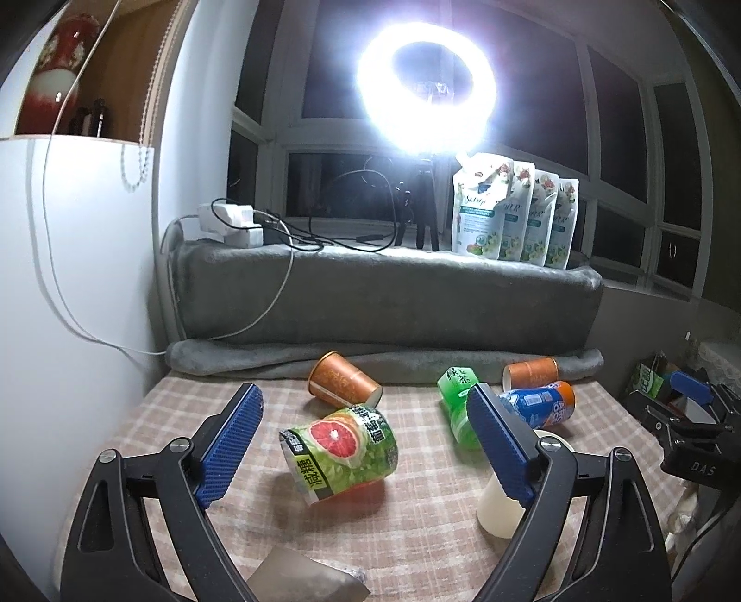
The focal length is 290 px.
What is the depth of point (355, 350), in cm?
45.0
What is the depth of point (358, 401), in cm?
34.0
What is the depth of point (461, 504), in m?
0.23
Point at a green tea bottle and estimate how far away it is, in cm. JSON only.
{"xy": [454, 385], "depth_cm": 36.0}
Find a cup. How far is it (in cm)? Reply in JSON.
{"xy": [338, 383], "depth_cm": 35.4}
